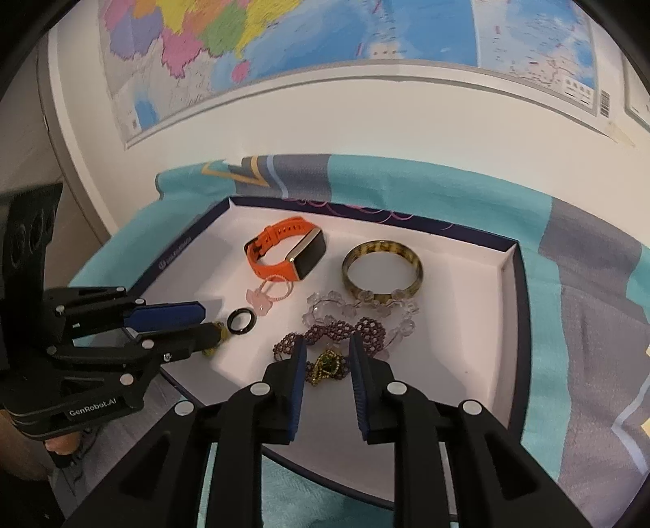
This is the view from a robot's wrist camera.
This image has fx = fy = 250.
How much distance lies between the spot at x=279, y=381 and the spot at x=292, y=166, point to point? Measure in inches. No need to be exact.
11
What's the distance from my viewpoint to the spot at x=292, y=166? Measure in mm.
287
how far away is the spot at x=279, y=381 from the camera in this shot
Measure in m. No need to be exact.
0.08
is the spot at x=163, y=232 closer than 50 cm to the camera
Yes.
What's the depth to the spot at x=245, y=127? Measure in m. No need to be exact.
0.29
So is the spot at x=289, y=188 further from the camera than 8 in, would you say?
Yes.
